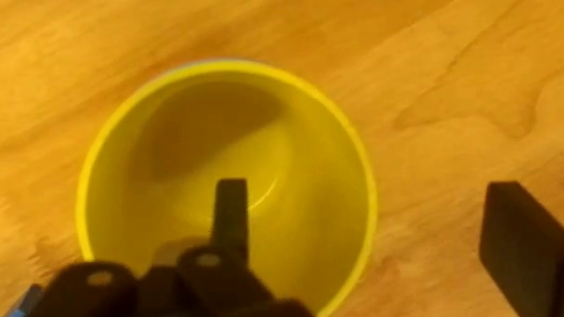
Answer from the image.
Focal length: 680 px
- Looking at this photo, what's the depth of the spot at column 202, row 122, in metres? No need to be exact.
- About 0.27 m.
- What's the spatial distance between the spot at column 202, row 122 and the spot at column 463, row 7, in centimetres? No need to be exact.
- Somewhere around 13 cm.
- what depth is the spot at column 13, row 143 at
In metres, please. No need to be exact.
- Estimated at 0.28 m.
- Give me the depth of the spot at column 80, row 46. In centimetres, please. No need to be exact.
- The depth is 28 cm.
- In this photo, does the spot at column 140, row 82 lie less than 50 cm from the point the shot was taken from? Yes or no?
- yes
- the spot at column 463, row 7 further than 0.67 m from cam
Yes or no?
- no
